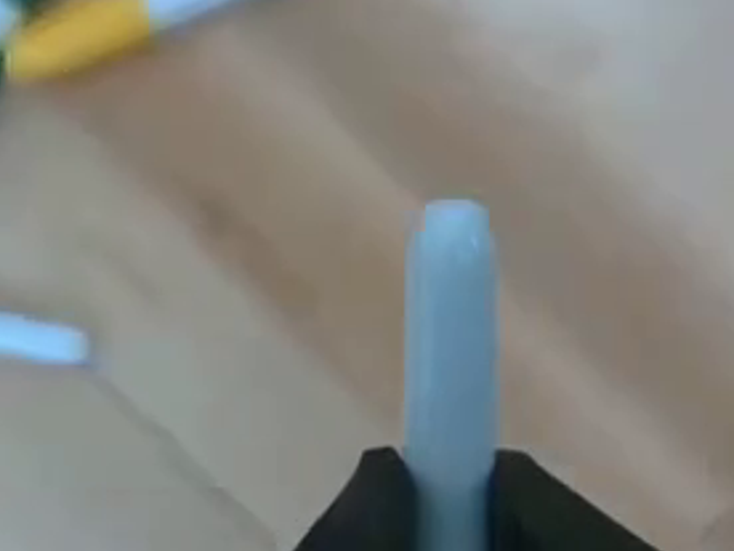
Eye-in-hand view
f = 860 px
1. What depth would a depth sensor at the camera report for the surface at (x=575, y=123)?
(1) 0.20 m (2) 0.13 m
1
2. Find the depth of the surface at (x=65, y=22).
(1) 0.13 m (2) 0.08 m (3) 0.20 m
3
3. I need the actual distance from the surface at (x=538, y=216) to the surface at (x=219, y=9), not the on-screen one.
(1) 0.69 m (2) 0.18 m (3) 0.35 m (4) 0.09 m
4
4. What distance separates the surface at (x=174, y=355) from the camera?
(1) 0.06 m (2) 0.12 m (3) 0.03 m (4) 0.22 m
4
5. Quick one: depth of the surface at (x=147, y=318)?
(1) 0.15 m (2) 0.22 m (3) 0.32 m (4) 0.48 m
2
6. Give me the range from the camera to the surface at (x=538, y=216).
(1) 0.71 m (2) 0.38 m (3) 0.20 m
3
